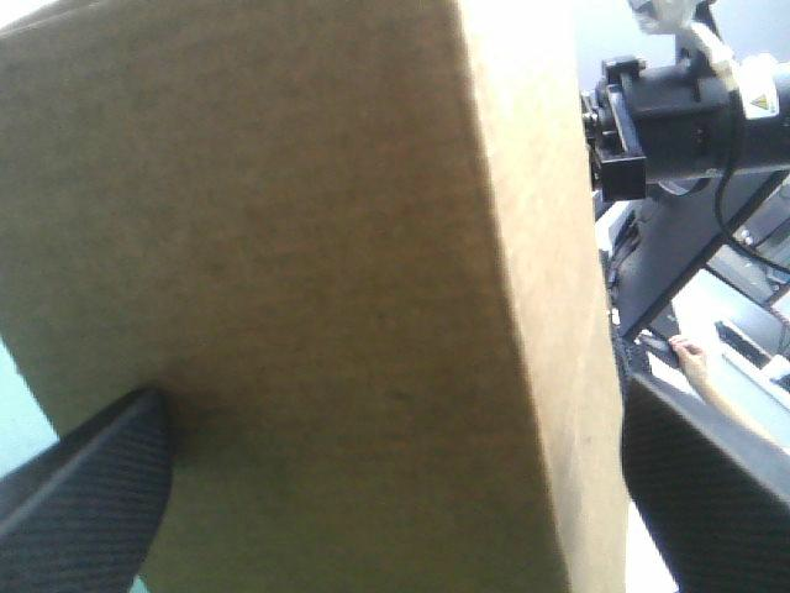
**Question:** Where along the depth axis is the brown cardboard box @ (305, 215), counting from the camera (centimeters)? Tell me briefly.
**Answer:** The depth is 9.6 centimeters.

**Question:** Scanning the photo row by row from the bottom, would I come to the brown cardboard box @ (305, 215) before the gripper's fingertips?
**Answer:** No.

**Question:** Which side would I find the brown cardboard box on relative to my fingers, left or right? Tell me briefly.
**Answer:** Left, that's it.

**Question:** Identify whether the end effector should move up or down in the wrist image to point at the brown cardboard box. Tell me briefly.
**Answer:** Camera frame says up.

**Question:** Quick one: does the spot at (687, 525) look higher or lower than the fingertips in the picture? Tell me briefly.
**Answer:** In the picture, the spot at (687, 525) appears lower than the fingertips.

